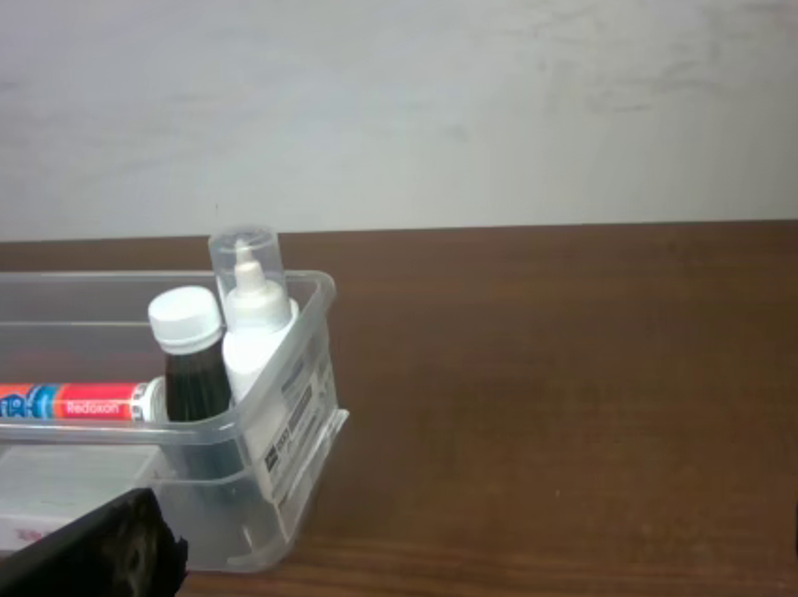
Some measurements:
If the image were cropped to keep only x >= width / 2, would the white cap @ <184, 310> be cut out?
Answer:
yes
Is the white bottle @ <260, 308> closer to the image's left edge than to its right edge?
Answer:
yes
If the white cap @ <184, 310> were knocked straight sideways toward the closer of the photo's left and right edges, which edge would it head for, right or left?
Answer:
left
